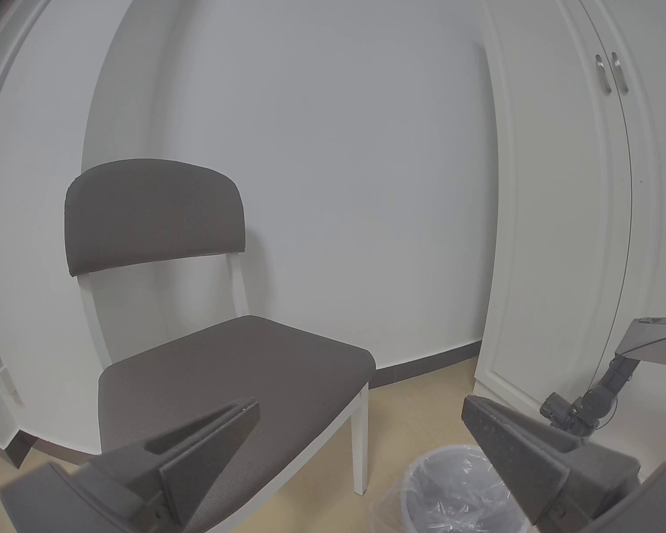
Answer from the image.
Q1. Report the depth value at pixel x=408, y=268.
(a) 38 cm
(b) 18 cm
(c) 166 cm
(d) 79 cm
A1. d

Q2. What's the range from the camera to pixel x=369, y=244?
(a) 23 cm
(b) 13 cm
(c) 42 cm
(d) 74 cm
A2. d

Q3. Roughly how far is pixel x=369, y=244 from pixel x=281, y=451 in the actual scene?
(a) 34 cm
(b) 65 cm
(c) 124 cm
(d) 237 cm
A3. b

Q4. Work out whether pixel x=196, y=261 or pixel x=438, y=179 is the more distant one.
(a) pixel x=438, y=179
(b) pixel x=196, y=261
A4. a

